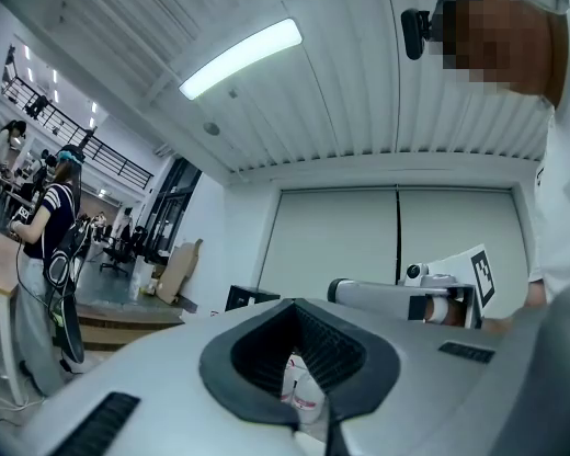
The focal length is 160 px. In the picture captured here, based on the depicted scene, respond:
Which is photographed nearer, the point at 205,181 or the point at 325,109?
the point at 325,109

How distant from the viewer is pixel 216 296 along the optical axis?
2449 mm

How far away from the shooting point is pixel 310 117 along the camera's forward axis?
165.8cm

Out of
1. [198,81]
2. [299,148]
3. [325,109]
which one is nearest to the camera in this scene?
[198,81]

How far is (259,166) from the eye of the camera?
279.1cm

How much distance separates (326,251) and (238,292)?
119.7 centimetres

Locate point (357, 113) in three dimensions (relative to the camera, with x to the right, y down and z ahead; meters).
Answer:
(0.775, -1.226, 1.448)

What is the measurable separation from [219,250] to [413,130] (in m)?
3.280

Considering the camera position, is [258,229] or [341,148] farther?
[258,229]

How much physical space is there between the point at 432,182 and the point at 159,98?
3.845 m

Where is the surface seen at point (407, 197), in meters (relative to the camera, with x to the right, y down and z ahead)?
(1.633, -0.389, 1.875)

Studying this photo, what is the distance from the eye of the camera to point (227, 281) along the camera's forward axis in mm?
2465

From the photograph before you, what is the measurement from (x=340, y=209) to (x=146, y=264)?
384.2cm

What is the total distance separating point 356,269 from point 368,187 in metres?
1.158

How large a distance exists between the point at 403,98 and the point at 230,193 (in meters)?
3.070

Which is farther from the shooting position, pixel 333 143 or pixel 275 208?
pixel 275 208

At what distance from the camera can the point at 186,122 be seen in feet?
6.503

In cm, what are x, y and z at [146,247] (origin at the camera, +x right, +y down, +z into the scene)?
(-477.2, 71.4, 480.2)

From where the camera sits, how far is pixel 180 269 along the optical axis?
2851mm

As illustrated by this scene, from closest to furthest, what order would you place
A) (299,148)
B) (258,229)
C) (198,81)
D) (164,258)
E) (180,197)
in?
1. (198,81)
2. (299,148)
3. (258,229)
4. (164,258)
5. (180,197)

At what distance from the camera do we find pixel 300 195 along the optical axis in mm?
2640

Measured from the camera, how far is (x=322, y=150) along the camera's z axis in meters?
2.140

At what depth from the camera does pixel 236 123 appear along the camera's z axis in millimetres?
1923
